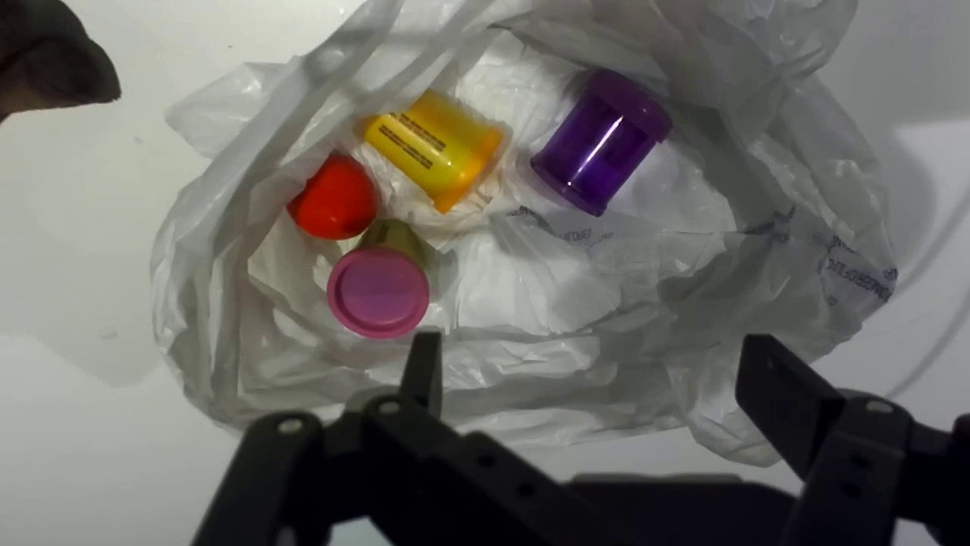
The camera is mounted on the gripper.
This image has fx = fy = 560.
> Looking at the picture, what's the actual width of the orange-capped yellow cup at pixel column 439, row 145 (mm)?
A gripper closing on the orange-capped yellow cup at pixel column 439, row 145 needs an opening of about 45 millimeters.
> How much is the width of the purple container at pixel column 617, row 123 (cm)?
The real-world width of the purple container at pixel column 617, row 123 is close to 4.1 centimeters.
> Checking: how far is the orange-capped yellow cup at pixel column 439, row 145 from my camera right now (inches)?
The camera sees the orange-capped yellow cup at pixel column 439, row 145 at a depth of 10.0 inches.
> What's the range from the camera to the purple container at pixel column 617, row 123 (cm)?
The distance from the camera to the purple container at pixel column 617, row 123 is 25.7 centimeters.
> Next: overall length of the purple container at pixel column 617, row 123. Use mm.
The physical length of the purple container at pixel column 617, row 123 comes to roughly 59 millimeters.
